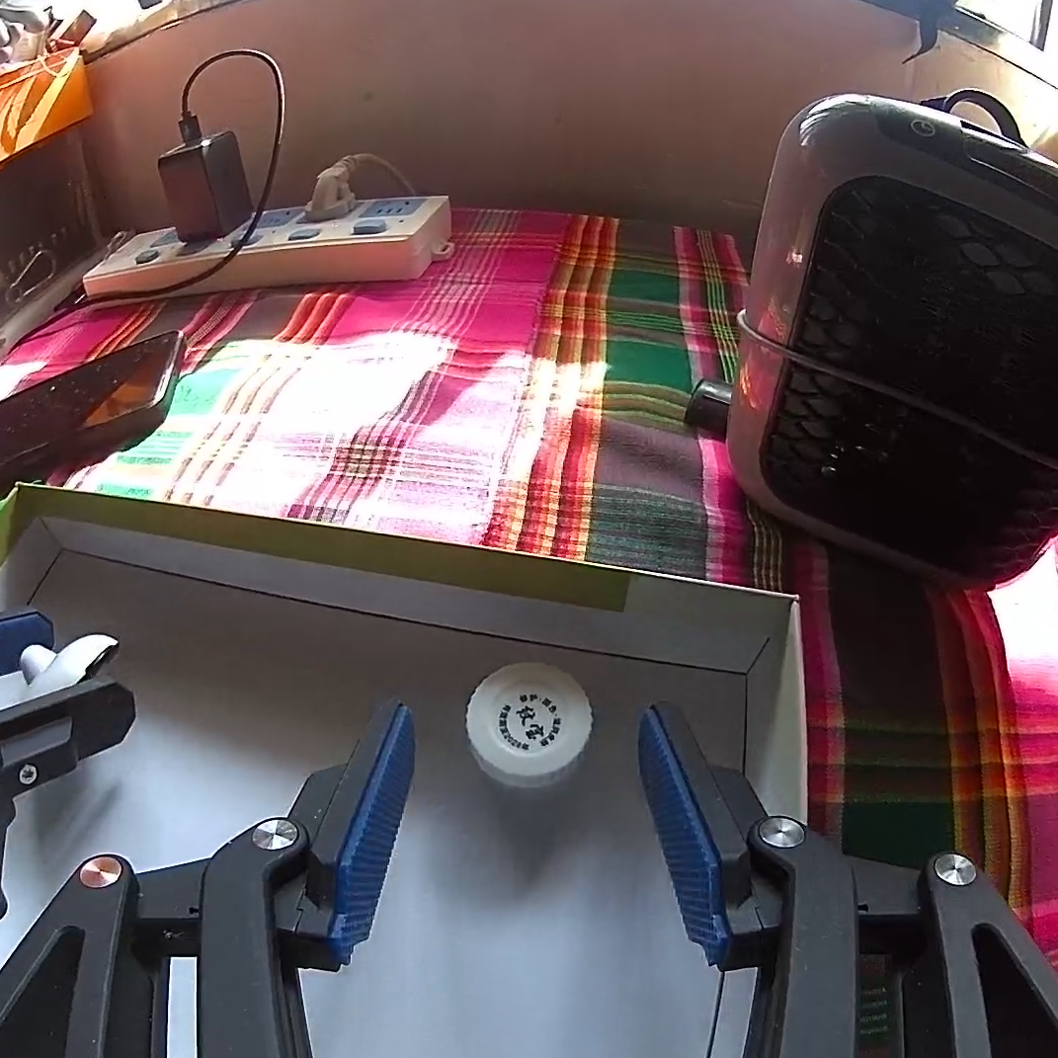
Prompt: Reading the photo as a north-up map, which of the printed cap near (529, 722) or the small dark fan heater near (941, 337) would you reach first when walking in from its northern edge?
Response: the small dark fan heater

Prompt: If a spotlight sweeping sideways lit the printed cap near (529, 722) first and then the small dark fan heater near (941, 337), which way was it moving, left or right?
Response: right

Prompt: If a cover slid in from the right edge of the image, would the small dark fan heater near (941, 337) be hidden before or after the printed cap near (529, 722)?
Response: before

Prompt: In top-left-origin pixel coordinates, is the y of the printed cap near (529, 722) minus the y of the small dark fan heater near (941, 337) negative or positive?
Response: positive

